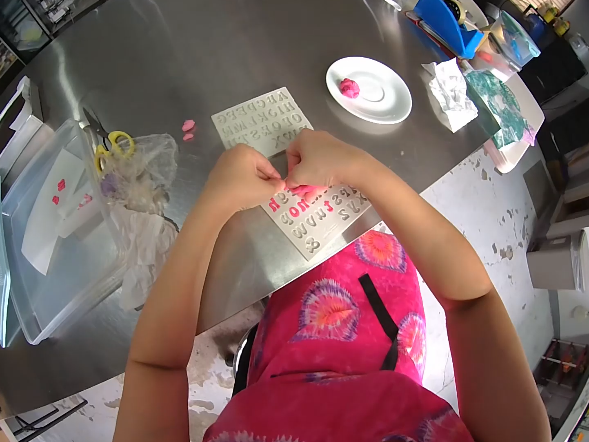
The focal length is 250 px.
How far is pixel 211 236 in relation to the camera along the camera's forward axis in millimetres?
252

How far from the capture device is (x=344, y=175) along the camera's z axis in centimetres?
24.6

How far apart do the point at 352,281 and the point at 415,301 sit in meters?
0.141

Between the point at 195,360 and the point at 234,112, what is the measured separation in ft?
3.523

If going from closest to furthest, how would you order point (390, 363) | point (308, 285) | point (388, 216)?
point (388, 216)
point (390, 363)
point (308, 285)

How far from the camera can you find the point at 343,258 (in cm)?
52.2

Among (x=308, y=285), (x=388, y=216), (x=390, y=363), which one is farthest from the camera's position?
(x=308, y=285)

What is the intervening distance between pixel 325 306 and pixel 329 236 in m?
0.164

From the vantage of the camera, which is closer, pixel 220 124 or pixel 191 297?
pixel 191 297

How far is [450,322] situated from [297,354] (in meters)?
0.214

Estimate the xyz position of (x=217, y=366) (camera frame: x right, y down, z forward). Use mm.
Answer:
(-347, 669, 973)

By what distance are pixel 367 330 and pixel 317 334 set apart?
4.04 inches

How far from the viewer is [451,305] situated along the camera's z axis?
0.242 meters

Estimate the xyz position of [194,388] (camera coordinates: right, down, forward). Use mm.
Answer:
(-477, 811, 945)

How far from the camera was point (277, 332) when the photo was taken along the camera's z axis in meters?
0.398

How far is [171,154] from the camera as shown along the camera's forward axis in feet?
1.049

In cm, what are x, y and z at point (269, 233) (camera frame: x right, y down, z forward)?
(-3.1, 1.5, 31.7)

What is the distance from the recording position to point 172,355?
0.221 meters

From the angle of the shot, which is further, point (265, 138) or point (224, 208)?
point (265, 138)

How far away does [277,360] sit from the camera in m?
0.340

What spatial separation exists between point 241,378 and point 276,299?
187 millimetres

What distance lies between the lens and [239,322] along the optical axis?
101.6 cm
